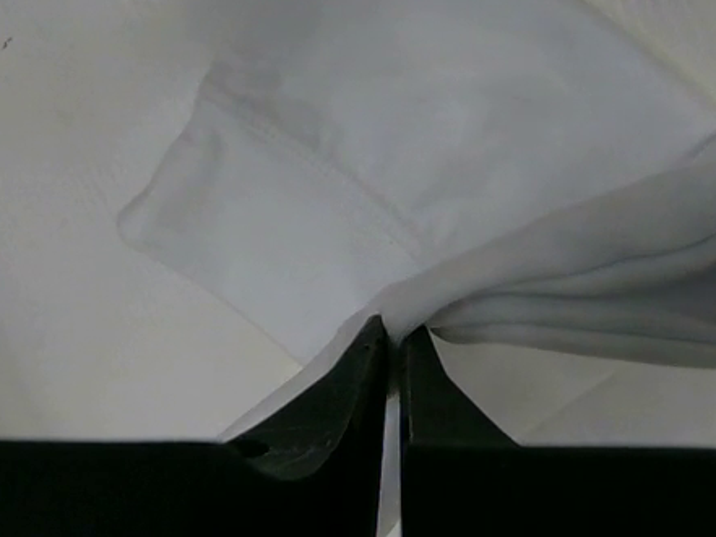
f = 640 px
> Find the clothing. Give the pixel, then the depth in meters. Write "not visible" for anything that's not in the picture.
(424, 106), 0.24 m
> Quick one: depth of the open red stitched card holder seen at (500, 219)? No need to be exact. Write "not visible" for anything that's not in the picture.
not visible
